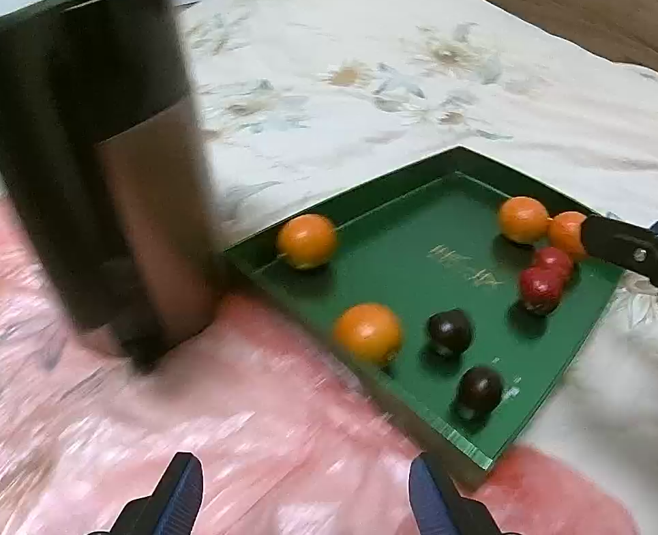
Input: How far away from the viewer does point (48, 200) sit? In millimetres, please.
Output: 128 millimetres.
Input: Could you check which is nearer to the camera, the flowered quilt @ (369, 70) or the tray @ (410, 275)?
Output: The tray.
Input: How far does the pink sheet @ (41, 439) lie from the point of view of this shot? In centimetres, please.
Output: 19.4 centimetres.
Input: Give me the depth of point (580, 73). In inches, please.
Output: 23.5 inches.
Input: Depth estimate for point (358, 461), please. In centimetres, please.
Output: 18.0 centimetres.
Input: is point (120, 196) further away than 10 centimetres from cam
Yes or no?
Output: Yes.
